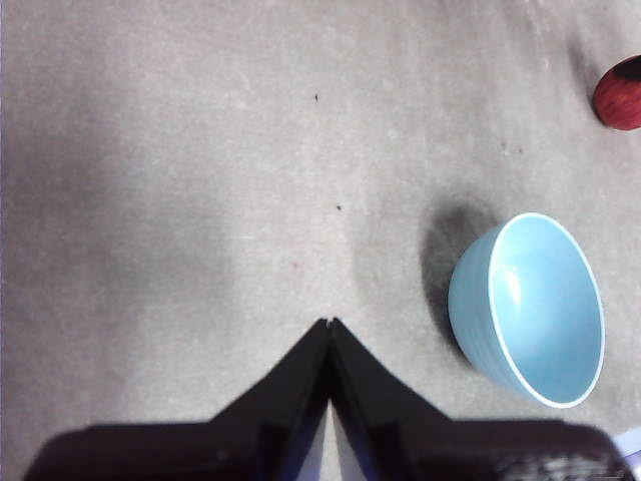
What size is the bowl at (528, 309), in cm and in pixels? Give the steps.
Real span ≈ 11.3 cm
Edges: (487, 231), (573, 404)
Span in the image = √((573 - 487)² + (404 - 231)²) = 193 px
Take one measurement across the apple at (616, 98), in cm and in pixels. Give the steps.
Real span ≈ 6.7 cm
Edges: (616, 64), (616, 128)
Span in the image = 128 - 64 = 64 px
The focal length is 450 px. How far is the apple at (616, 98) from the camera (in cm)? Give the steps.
Distance from the camera = focal length × real span / span in the image = 450 × 6.7 / 64 = 47.1 cm
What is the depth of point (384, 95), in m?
0.321
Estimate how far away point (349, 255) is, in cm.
27.4
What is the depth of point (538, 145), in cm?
42.3
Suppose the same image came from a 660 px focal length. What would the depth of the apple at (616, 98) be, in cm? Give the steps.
Distance from the camera = focal length × real span / span in the image = 660 × 6.7 / 64 = 69.1 cm
